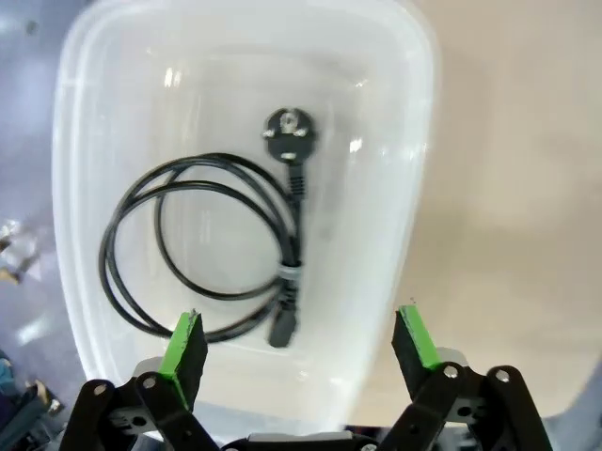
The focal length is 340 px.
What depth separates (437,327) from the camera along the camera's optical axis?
30.9 centimetres

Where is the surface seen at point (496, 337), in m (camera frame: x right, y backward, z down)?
(0.207, -0.307, 0.112)

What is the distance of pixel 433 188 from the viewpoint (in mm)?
268

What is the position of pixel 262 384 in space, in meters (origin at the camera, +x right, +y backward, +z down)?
(-0.041, -0.354, 0.171)

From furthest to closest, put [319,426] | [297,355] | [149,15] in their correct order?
[319,426] > [297,355] > [149,15]

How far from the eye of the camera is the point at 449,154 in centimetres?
25.7

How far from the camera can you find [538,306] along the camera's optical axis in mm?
291

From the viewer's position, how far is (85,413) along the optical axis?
0.073 metres

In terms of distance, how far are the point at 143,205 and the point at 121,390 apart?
0.214 metres

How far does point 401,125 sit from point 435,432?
133 millimetres

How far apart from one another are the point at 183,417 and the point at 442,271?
0.267 meters

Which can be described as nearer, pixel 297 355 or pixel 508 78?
pixel 508 78

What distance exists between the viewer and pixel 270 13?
0.508 feet

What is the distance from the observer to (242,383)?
1.175 ft

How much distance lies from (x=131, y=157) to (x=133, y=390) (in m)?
0.203

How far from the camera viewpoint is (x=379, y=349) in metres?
0.323

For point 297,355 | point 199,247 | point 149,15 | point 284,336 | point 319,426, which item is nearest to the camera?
point 149,15

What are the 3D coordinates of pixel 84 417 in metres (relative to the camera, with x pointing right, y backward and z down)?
(-0.061, -0.072, 0.052)

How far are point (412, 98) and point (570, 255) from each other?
269 millimetres

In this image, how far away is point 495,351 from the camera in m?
0.312

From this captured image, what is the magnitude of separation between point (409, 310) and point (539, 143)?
0.230 metres

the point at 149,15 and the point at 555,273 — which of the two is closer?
the point at 149,15

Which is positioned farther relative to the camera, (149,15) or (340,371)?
(340,371)
